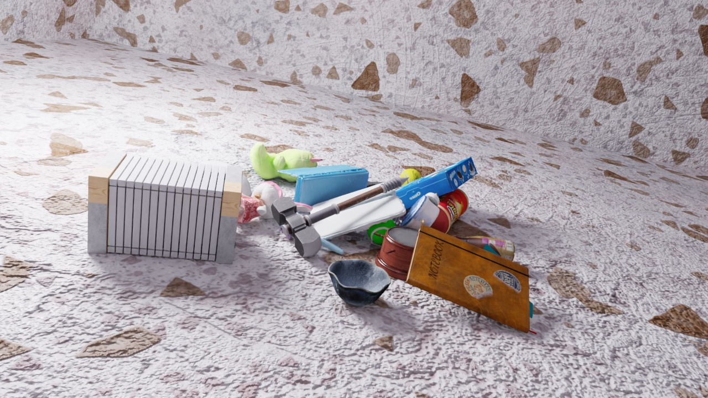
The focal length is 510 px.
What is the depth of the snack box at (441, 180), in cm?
135.7
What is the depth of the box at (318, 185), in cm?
131.2
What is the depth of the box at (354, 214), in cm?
115.6
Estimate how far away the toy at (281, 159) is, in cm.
140.6
